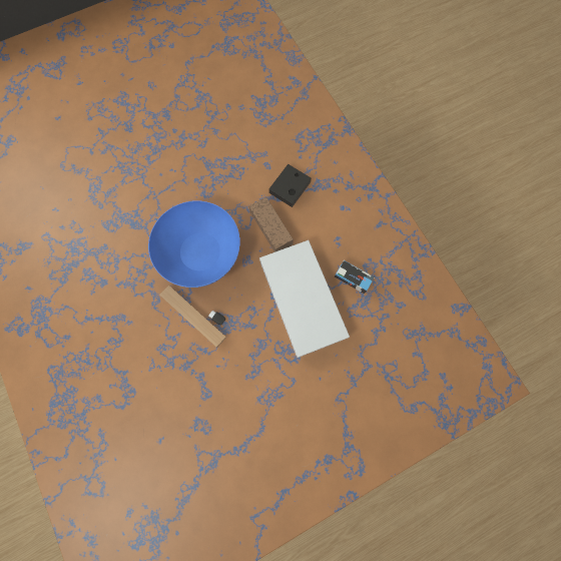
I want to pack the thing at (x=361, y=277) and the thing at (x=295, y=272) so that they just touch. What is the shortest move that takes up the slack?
0.9 inches
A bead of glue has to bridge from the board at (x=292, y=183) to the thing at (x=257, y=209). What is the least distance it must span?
0.8 inches
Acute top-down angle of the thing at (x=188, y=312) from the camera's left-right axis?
41°
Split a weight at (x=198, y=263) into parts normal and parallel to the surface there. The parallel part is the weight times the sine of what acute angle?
0°
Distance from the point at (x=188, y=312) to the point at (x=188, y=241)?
5.3 inches
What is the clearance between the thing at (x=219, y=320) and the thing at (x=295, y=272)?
3.7 inches
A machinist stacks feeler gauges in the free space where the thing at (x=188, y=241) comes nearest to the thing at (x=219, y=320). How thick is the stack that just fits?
2.0 inches
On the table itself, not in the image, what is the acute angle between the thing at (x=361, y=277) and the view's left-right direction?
31°
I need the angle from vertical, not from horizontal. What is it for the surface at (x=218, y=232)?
55°
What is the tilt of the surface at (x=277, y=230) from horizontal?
0°
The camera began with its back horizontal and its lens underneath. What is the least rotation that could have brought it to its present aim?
14°
